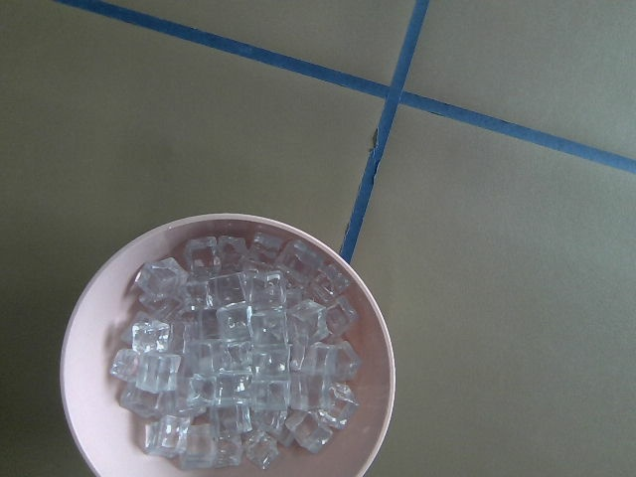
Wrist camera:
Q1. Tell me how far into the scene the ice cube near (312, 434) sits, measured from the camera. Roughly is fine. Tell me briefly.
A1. Looks like 33 centimeters.

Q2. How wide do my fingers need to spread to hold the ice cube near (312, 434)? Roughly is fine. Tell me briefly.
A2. My estimate is 3 centimeters.

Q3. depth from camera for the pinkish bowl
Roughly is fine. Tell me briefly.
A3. It's 30 centimeters away.

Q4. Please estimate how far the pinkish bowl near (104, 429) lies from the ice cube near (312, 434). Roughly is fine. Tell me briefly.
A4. My estimate is 14 centimeters.

